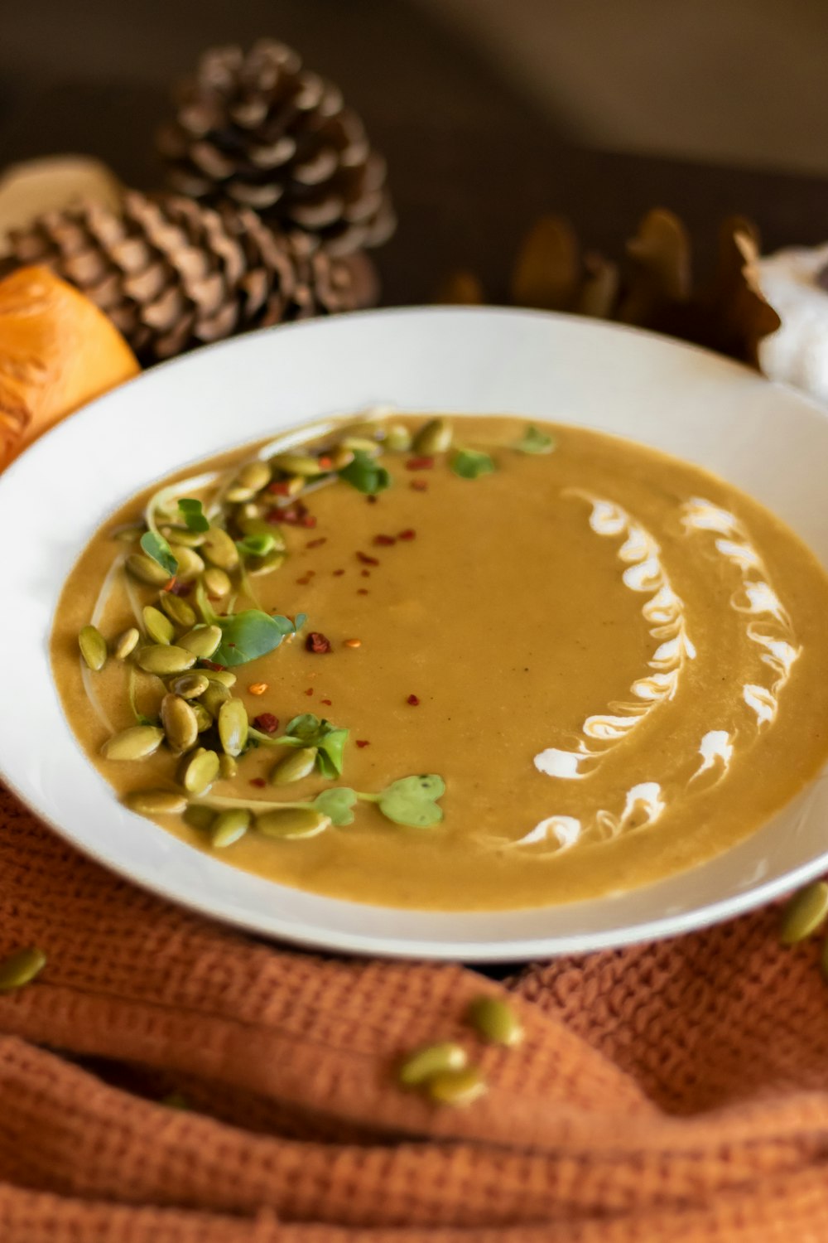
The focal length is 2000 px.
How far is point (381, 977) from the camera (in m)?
0.351
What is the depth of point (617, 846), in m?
0.368
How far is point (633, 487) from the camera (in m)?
0.442
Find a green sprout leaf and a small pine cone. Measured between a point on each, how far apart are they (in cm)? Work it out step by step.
Green sprout leaf: pixel (250, 636), depth ≈ 39.8 cm
Small pine cone: pixel (277, 147), depth ≈ 51.7 cm
Offset in the image plane ≈ 12.6 cm
Depth offset = 51.7 - 39.8 = 11.9 cm
Distance = √(offset in the image plane² + depth offset²) = √(12.6² + 11.9²) = 17.3 cm
